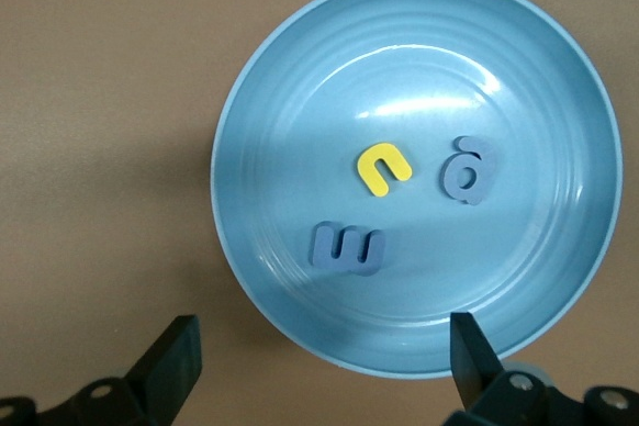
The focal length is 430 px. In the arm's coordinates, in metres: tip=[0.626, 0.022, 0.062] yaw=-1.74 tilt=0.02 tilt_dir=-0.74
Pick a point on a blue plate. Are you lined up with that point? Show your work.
Blue plate: pixel (440, 68)
Where the gripper would land: (331, 267)
Offset right in the picture ~ 0.058 m
Offset up in the picture ~ 0.101 m
Picture right, in the arm's axes = (cos(yaw), sin(yaw)) = (cos(-1.74), sin(-1.74)) = (-0.168, -0.986)
Picture up, in the arm's axes = (-sin(yaw), cos(yaw)) = (0.986, -0.168)
Move = offset right * picture right + offset up * picture up = 0.058 * (-0.168, -0.986) + 0.101 * (0.986, -0.168) = (0.090, -0.074) m
Goal = tip + move = (0.626, 0.022) + (0.090, -0.074) = (0.716, -0.052) m
Distance to move = sqrt(0.090**2 + (-0.074)**2) = 0.117 m
Lined up (within 0.02 m)? 0.117 >= 0.02, so no
